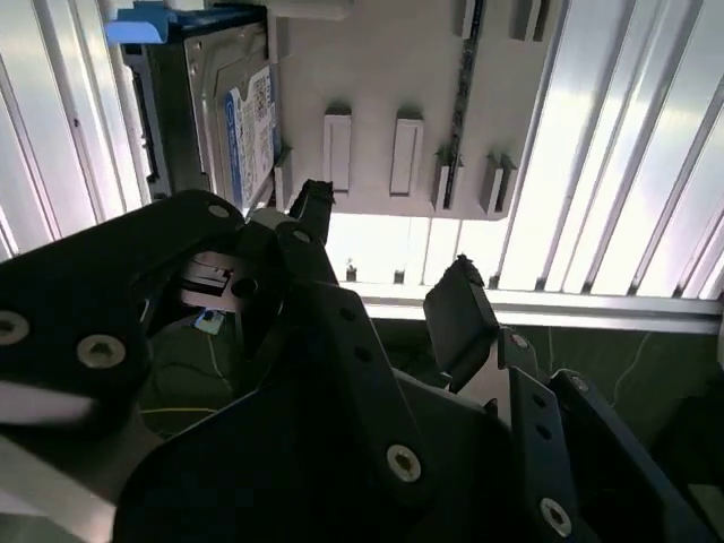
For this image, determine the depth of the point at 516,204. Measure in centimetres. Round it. 34
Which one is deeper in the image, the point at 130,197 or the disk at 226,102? point at 130,197
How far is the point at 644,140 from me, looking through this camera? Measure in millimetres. 310
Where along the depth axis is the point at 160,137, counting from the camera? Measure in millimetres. 160
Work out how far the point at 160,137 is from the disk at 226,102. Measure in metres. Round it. 0.04
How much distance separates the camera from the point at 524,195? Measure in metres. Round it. 0.33
